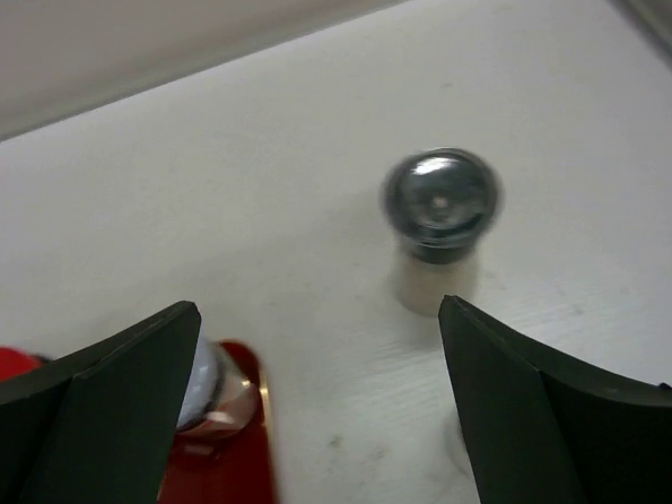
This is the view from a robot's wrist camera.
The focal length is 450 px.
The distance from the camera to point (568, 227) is 35.3 centimetres.
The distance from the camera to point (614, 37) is 42.6 centimetres.
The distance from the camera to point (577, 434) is 6.5 centimetres.
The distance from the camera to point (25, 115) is 53.7 centimetres.
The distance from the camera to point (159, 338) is 11.6 centimetres.
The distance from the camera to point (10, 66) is 47.8 centimetres.
